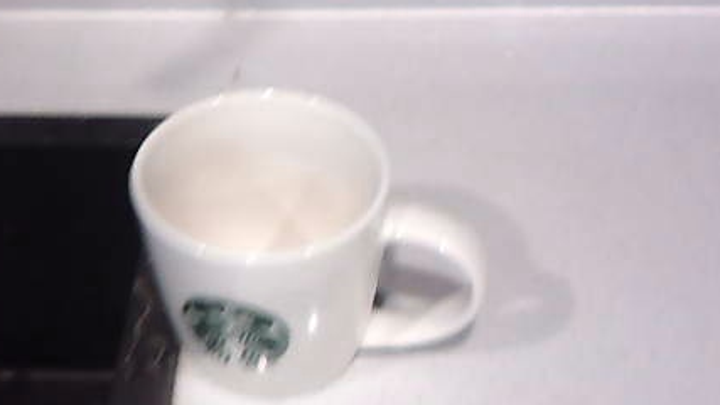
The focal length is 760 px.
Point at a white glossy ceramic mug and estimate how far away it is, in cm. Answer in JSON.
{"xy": [260, 186], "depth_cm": 31.3}
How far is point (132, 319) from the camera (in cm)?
32.6
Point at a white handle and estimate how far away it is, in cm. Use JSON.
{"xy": [398, 328], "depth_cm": 30.0}
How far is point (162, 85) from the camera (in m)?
0.441
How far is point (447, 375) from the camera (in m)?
0.310
